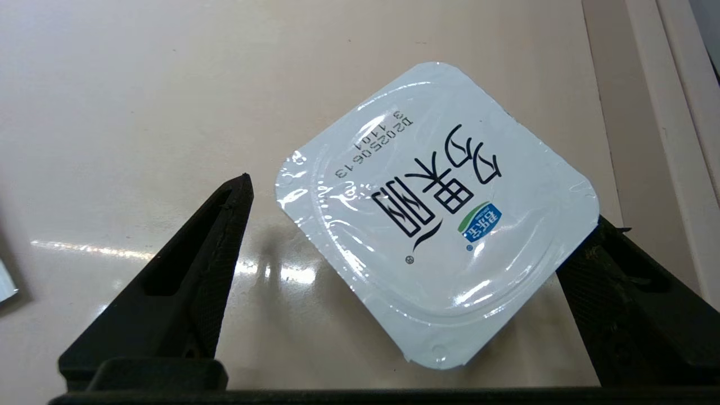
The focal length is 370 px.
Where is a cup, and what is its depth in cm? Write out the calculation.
Position in the image: (439, 214)
Edges: (360, 104), (525, 302)
Apparent span = √((525 - 360)² + (302 - 104)²) = 258 px
True span ≈ 6.4 cm
Depth = focal length × true span / apparent span = 370 × 6.4 / 258 = 9.2 cm
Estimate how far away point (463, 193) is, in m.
0.091
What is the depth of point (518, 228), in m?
0.087
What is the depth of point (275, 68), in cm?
18.7
